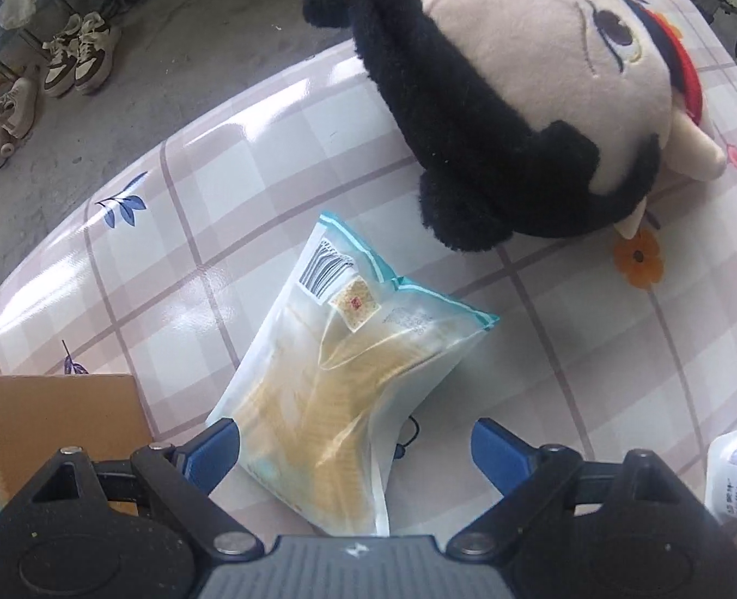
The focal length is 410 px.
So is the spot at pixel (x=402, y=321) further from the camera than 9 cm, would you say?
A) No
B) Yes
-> B
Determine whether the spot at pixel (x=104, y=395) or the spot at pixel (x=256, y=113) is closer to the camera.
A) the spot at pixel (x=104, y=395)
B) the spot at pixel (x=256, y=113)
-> A
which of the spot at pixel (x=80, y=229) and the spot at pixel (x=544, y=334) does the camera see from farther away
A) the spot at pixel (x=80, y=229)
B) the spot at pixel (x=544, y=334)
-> A
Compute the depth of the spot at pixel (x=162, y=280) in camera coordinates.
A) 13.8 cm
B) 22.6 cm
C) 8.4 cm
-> B
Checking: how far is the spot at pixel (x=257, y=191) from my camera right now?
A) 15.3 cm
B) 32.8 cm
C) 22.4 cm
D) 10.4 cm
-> C
